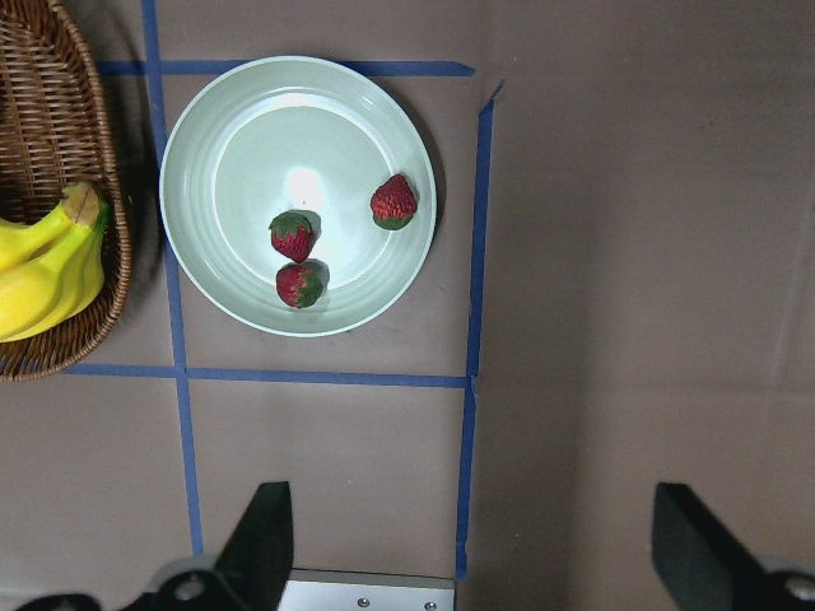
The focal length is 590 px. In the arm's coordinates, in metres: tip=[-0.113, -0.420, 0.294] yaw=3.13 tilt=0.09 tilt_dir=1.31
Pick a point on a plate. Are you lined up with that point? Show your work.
Plate: pixel (256, 141)
Spot straight below the gripper: (437, 304)
Gap right in the image ≈ -0.131 m
Gap up in the image ≈ 0.124 m
Image right, in the arm's axes = (cos(yaw), sin(yaw)) = (cos(3.13), sin(3.13)) = (-1.000, 0.012)
Image up, in the arm's axes = (-sin(yaw), cos(yaw)) = (-0.012, -1.000)
Move = gap right × image right + gap up × image up = -0.131 × (-1.000, 0.012) + 0.124 × (-0.012, -1.000) = (0.130, -0.126) m
New position = tip + move = (-0.113, -0.420) + (0.130, -0.126) = (0.017, -0.546) m
Length of the move = √(0.130² + (-0.126)²) = 0.181 m
Lined up (within 0.02 m)? 0.181 ≥ 0.02, so no
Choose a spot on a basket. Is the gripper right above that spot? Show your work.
Basket: pixel (51, 191)
Spot straight below the gripper: (437, 304)
Gap right in the image ≈ -0.291 m
Gap up in the image ≈ 0.093 m
Image right, in the arm's axes = (cos(yaw), sin(yaw)) = (cos(3.13), sin(3.13)) = (-1.000, 0.012)
Image up, in the arm's axes = (-sin(yaw), cos(yaw)) = (-0.012, -1.000)
Move = gap right × image right + gap up × image up = -0.291 × (-1.000, 0.012) + 0.093 × (-0.012, -1.000) = (0.290, -0.096) m
New position = tip + move = (-0.113, -0.420) + (0.290, -0.096) = (0.177, -0.516) m
Length of the move = √(0.290² + (-0.096)²) = 0.305 m
Lined up (within 0.02 m)? 0.305 ≥ 0.02, so no
